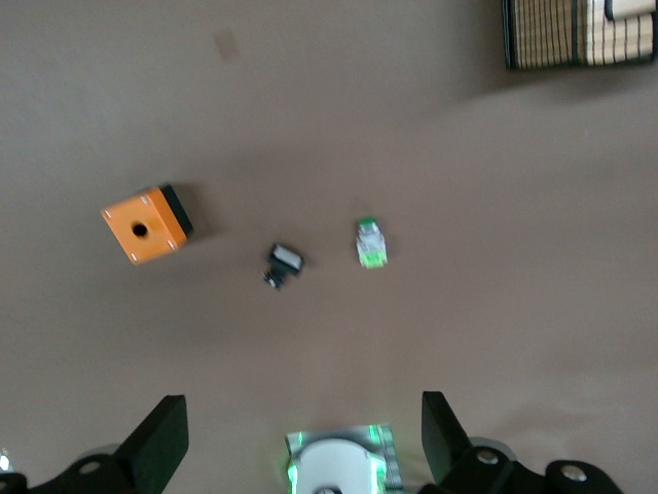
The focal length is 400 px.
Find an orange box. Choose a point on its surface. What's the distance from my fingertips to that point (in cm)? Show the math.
Where the fingertips would meet: at (307, 402), depth ≈ 16.4 cm
Orange box: at (149, 223), depth ≈ 50.5 cm
Forward = object depth − fingertip depth = 50.5 − 16.4 = 34.1 cm
Right of the fingertips ≈ -22.2 cm
Down from the fingertips ≈ -9.7 cm
Distance = √(forward² + right² + down²) = √(34.1² + (-22.2)² + (-9.7)²) = 41.8 cm
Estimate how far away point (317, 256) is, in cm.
58.2
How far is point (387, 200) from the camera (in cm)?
54.3
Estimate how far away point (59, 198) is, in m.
0.56
